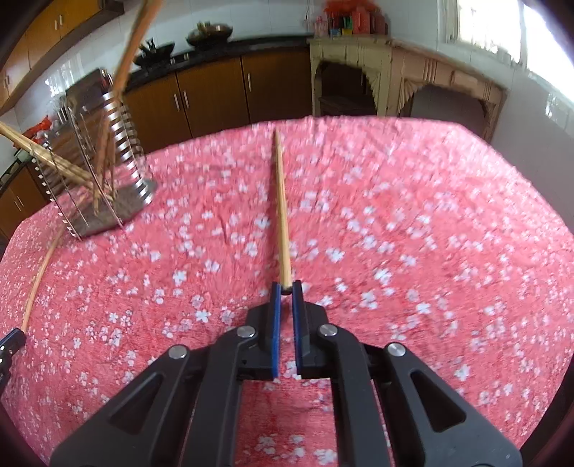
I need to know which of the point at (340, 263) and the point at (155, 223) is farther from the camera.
The point at (155, 223).
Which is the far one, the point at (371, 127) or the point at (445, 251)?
The point at (371, 127).
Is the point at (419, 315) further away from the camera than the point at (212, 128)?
No.
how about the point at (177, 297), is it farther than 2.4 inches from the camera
Yes.
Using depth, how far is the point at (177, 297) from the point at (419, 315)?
6.3 inches.
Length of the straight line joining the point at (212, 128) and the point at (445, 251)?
53.3 inches.
